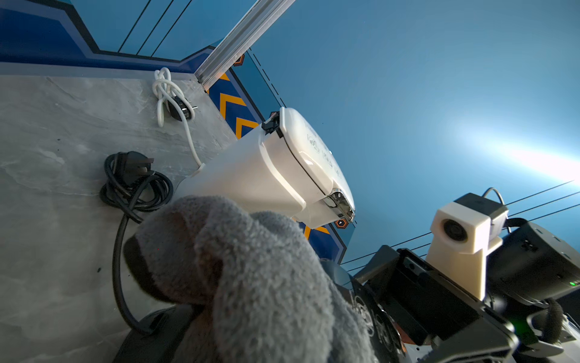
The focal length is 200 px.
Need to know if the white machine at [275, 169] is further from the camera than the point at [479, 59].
no
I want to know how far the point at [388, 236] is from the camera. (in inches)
27.7 in
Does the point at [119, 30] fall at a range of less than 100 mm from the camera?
no
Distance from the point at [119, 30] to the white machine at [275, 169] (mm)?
334 mm
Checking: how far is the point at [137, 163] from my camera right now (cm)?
27.1 cm
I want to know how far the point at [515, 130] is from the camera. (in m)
0.519 m
